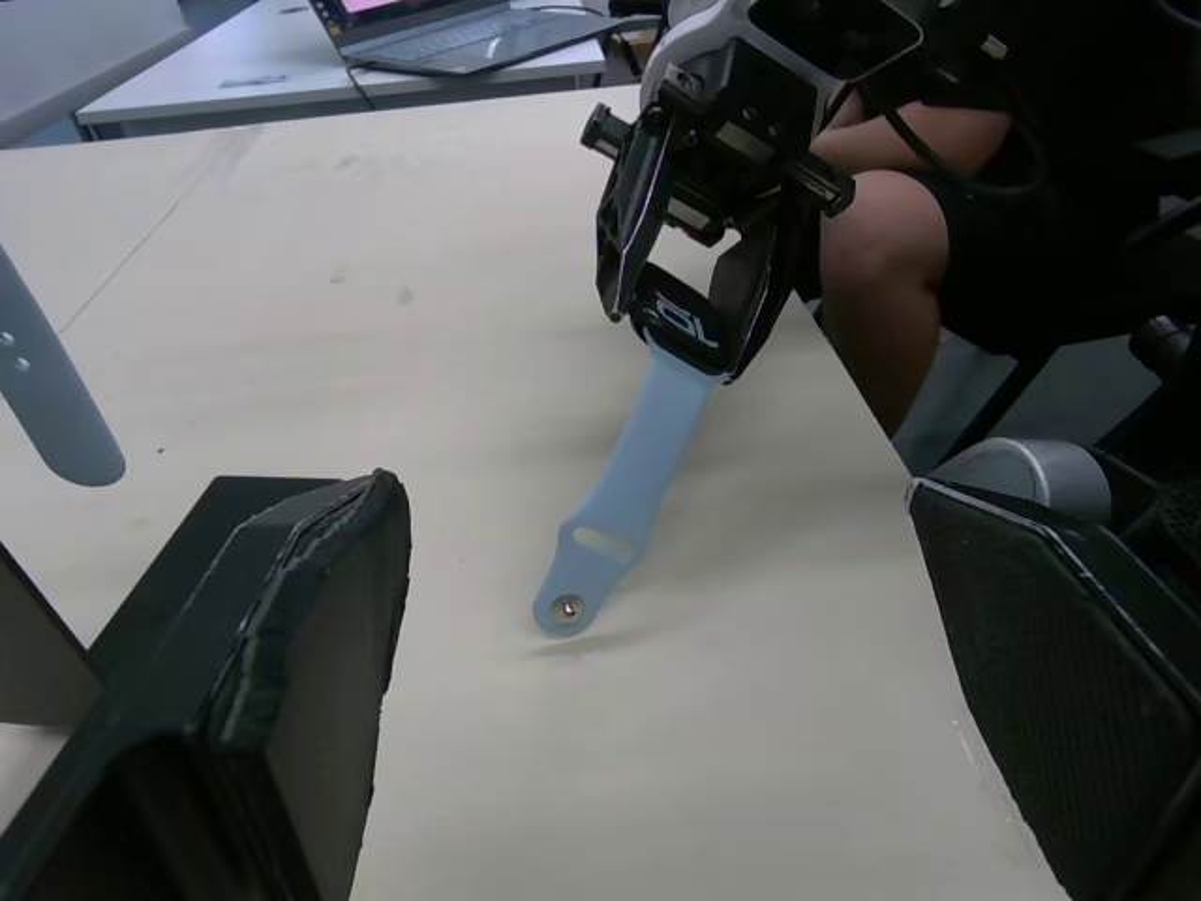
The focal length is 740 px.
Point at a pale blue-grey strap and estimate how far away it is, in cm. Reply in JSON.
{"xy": [607, 535], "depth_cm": 21.5}
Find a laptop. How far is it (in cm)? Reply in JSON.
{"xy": [402, 36], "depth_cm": 107.5}
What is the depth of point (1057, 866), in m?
0.071
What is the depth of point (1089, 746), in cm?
6.7
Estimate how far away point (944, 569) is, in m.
0.090
